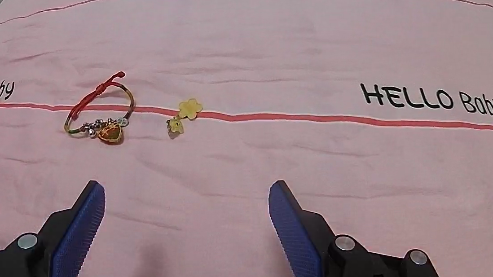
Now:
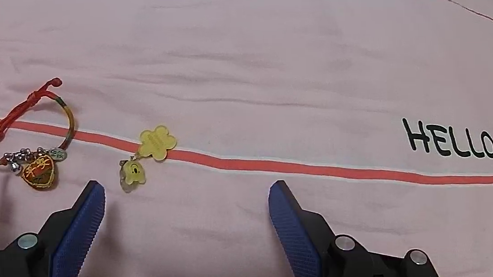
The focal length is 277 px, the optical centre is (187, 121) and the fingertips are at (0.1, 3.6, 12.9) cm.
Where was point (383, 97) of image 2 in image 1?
[346, 70]
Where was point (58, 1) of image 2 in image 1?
[103, 22]
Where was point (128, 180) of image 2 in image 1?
[173, 129]
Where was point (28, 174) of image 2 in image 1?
[103, 134]
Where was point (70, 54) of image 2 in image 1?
[121, 59]
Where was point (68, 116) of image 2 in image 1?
[128, 98]
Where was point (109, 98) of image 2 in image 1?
[155, 85]
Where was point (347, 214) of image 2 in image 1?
[316, 143]
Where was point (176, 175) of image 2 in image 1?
[203, 126]
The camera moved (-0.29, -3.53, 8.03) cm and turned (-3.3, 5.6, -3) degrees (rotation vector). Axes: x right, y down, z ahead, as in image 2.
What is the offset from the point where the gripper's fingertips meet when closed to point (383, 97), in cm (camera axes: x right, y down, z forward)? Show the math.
In image 1: (346, 70)
Lens distortion: too large to triangulate
Depth ≈ 14.4 cm
Right of the camera ≈ 12.6 cm
Down from the camera ≈ -1.5 cm
From the fingertips = (right, down, depth) − fingertips = (12.6, -1.5, 14.4) − (0.1, 3.6, 12.9) = (12.5, -5.1, 1.5) cm
Between the fingers? no
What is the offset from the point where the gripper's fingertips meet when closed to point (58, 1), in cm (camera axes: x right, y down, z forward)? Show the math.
In image 1: (103, 22)
Lens distortion: too large to triangulate
Depth ≈ 25.4 cm
Right of the camera ≈ -13.9 cm
Down from the camera ≈ -12.9 cm
From the fingertips = (right, down, depth) − fingertips = (-13.9, -12.9, 25.4) − (0.1, 3.6, 12.9) = (-14.0, -16.5, 12.5) cm
Between the fingers? no
